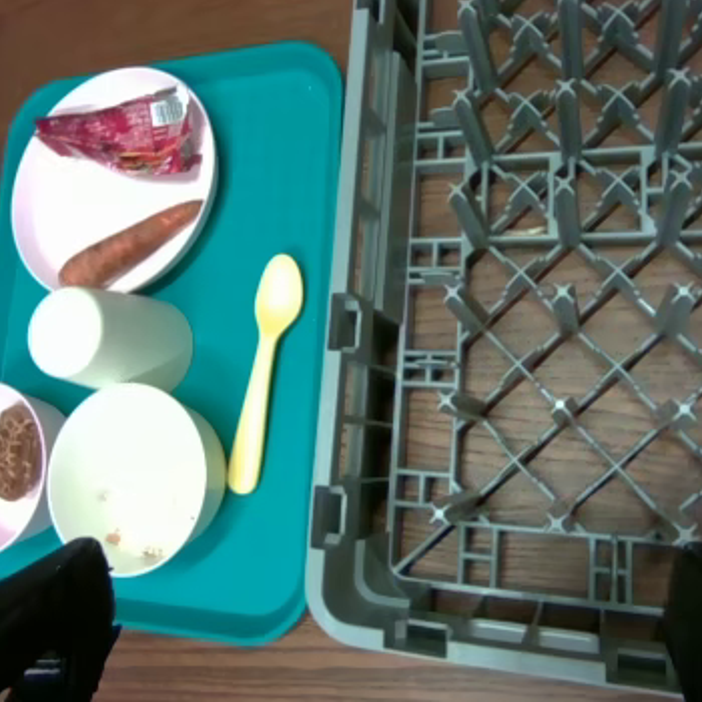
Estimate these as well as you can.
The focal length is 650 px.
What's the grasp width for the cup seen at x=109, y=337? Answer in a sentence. The estimated width of the cup seen at x=109, y=337 is 6.0cm.
